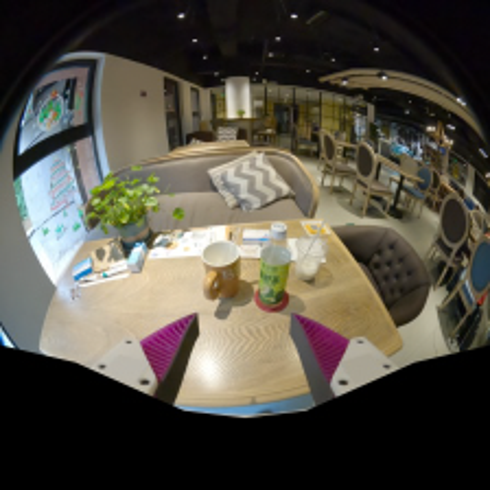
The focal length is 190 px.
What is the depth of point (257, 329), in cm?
41.0
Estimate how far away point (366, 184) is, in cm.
208.9
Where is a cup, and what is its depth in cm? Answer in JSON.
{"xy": [219, 259], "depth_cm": 47.1}
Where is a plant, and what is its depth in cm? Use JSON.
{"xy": [119, 202], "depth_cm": 52.8}
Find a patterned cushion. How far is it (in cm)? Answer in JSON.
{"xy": [257, 184], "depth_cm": 130.5}
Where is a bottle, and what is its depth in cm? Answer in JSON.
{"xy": [276, 257], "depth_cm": 36.6}
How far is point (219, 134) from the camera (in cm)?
357.4
